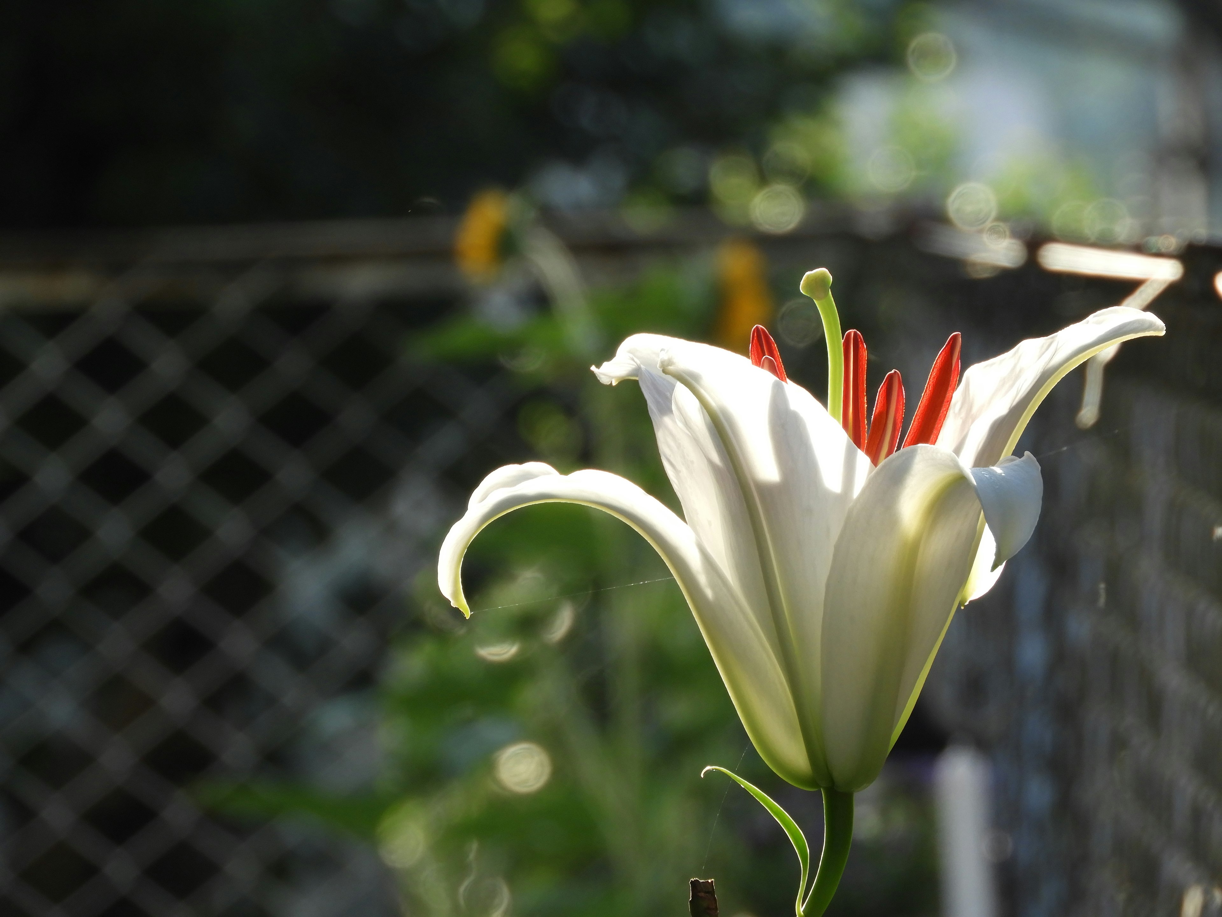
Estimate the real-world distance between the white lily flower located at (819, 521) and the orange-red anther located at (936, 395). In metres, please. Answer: roughly 0.051m
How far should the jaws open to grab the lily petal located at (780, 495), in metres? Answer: roughly 0.039m
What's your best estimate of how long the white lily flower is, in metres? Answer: roughly 0.154m
